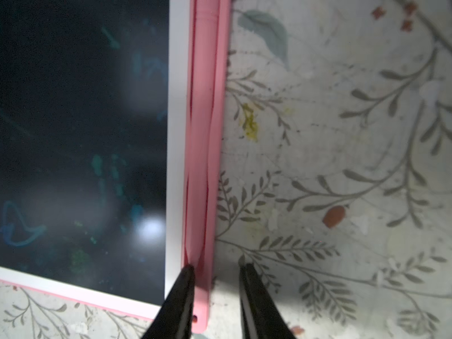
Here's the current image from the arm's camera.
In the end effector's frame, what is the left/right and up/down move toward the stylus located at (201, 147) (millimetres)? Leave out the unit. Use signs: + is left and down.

(+9, -57)

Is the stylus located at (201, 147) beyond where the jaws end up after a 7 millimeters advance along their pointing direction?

Yep.

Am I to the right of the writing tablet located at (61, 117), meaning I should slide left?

Yep.

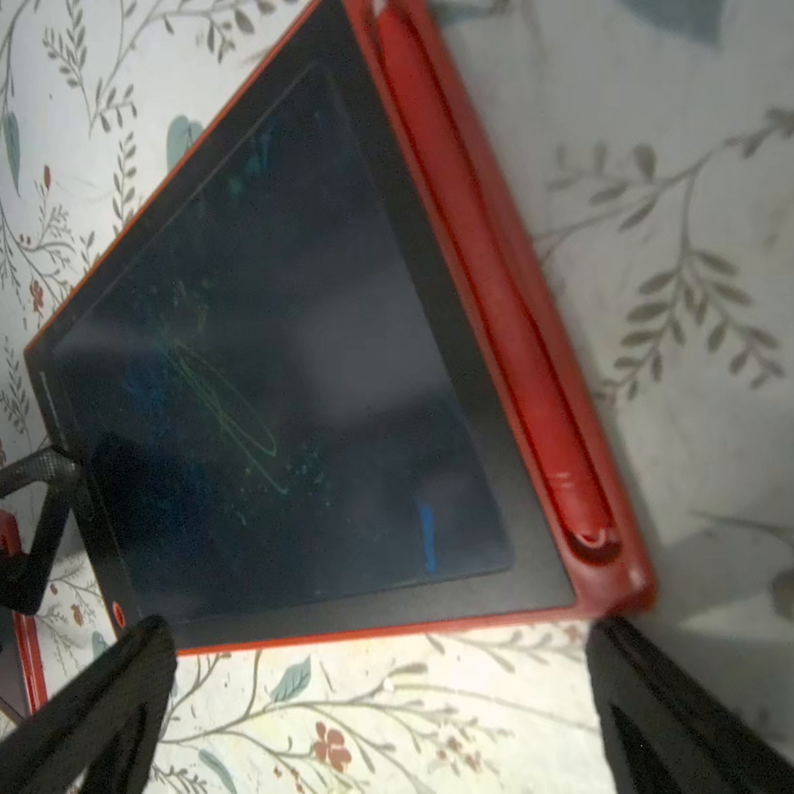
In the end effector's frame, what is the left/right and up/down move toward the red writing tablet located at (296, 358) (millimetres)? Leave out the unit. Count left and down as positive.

(+26, -41)

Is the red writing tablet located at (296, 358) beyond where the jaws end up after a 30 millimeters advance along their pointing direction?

Yep.

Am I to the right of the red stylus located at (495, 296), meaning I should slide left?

Nope.

